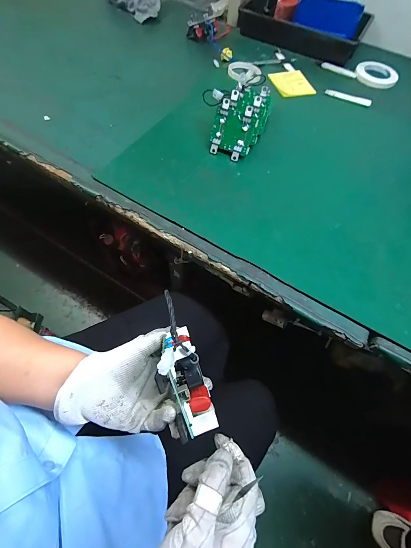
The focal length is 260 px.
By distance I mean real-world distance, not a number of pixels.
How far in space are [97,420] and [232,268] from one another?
275 millimetres

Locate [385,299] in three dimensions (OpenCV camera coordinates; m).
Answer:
(0.293, 0.041, 0.421)

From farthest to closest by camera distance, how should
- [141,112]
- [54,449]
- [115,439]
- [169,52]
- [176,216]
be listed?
[169,52]
[141,112]
[176,216]
[115,439]
[54,449]

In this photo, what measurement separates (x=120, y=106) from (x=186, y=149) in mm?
220

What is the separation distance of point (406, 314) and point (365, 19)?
0.959 metres

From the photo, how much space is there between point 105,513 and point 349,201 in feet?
2.079

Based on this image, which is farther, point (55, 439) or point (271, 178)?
point (271, 178)

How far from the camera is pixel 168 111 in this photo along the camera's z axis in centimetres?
61.4

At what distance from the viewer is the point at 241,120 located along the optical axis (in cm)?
51.4

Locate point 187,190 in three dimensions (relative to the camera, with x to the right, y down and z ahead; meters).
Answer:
(-0.036, -0.165, 0.510)

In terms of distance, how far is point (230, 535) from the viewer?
7.75 inches

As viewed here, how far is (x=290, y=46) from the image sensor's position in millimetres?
813

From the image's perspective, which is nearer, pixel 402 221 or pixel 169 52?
pixel 402 221

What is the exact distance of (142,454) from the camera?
1.189ft

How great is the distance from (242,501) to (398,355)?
0.312 meters

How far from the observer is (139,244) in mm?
835

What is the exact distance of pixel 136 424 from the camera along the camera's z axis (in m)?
0.270

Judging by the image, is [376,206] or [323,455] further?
[323,455]

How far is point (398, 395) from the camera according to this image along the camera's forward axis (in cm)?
87.0

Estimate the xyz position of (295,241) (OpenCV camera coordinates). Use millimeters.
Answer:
(164, -59, 472)

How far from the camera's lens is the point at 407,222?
513mm

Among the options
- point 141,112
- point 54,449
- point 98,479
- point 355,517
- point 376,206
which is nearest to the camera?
point 54,449

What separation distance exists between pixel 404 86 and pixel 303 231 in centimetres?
63.8
